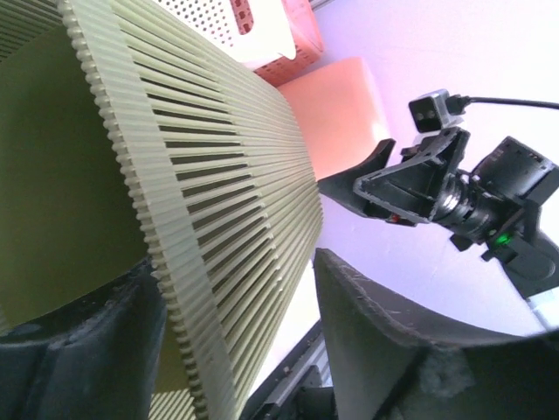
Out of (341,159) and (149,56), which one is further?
(341,159)

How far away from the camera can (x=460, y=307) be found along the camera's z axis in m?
0.81

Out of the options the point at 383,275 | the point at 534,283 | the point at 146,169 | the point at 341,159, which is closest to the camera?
the point at 146,169

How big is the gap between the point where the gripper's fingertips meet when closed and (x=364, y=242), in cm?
75.4

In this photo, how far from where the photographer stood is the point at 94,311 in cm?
8.1

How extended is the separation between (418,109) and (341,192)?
0.436ft

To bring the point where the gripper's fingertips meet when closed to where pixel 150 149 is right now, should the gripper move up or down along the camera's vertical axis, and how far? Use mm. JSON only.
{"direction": "up", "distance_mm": 33}

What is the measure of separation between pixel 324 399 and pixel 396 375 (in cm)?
60.8

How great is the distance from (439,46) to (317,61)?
0.25m

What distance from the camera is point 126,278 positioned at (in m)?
0.10

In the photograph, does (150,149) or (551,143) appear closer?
(150,149)

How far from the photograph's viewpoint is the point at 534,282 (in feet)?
1.42

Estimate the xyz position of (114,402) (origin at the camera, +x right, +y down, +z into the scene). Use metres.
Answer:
(-0.034, 0.039, 0.074)

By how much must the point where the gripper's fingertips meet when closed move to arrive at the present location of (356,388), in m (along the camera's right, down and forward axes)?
(0.032, 0.021, -0.063)

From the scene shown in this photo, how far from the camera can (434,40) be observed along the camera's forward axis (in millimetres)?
795

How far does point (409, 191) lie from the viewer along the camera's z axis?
14.94 inches

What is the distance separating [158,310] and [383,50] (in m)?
0.85

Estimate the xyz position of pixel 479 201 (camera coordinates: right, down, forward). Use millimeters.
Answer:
(220, -9, 434)

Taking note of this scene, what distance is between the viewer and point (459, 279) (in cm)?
81.0

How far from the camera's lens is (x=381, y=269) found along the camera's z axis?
864mm

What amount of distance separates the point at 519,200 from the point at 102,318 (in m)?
0.46

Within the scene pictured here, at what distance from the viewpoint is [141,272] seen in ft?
0.36

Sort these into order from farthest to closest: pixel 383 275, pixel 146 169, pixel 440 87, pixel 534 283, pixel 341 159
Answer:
pixel 383 275 → pixel 440 87 → pixel 341 159 → pixel 534 283 → pixel 146 169

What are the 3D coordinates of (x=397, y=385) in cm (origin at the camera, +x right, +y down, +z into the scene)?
(1.9, 2.9, 6.3)

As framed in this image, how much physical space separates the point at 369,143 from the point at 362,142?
14mm

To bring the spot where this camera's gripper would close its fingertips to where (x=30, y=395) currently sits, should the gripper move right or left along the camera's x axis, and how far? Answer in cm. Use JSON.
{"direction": "left", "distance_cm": 2.0}

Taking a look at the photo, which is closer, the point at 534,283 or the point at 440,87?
the point at 534,283
